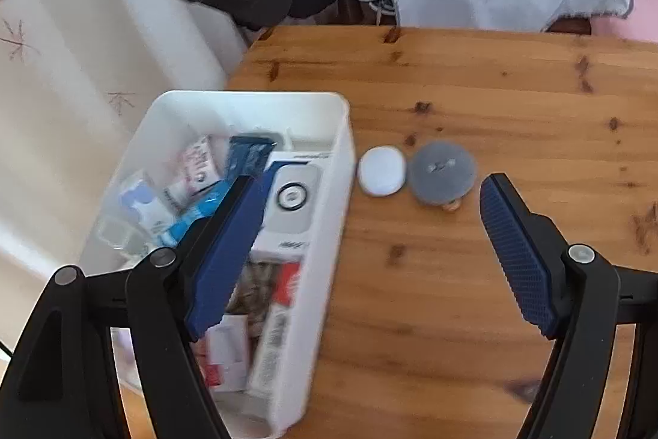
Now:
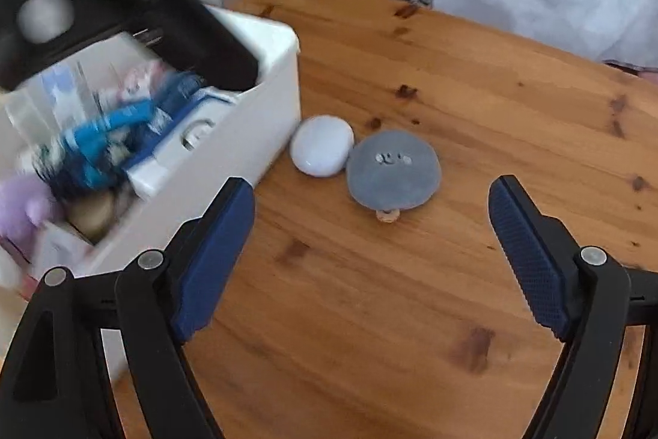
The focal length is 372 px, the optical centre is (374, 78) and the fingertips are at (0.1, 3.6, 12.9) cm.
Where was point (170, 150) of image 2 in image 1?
[274, 216]
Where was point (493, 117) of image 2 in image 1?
[493, 107]
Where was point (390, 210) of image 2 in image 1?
[452, 200]
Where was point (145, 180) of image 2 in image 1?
[267, 247]
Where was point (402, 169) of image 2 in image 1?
[451, 170]
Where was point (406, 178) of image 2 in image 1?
[456, 175]
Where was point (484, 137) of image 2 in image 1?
[492, 125]
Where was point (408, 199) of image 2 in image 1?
[463, 189]
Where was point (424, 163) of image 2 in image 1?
[463, 160]
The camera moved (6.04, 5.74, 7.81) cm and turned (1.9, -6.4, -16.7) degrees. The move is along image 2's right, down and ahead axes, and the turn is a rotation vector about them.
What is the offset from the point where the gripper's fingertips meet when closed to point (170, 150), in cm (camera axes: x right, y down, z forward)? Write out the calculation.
Same point in image 1: (274, 216)
Lens distortion: too large to triangulate
Depth by eye ≈ 24.5 cm
Right of the camera ≈ -15.3 cm
Down from the camera ≈ 5.3 cm
Offset = (right, down, depth) - fingertips = (-15.3, 5.3, 24.5) - (0.1, 3.6, 12.9) = (-15.4, 1.7, 11.6) cm
Between the fingers? no
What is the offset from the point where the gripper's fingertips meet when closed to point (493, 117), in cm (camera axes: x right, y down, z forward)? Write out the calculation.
Same point in image 1: (493, 107)
Lens distortion: small
With the camera's turn undone = (493, 107) rotated by (-1.9, 6.4, 16.7) degrees = (525, 162)
Disparity in y = 162 - 117 = 45 px
Pixels from centre = 162 - 78 = 84 px
Depth = (focal length * move down - pixels from centre * move ahead) / disparity = (372 * 5.74 - 84 * 7.81) / 45 = (2135.28 - 656.04) / 45 = 1479.24 / 45 = 32.9 cm
Right of the camera ≈ 10.9 cm
Down from the camera ≈ 3.6 cm
Offset = (right, down, depth) - fingertips = (10.9, 3.6, 32.9) - (0.1, 3.6, 12.9) = (10.8, 0.0, 20.0) cm
Between the fingers? no
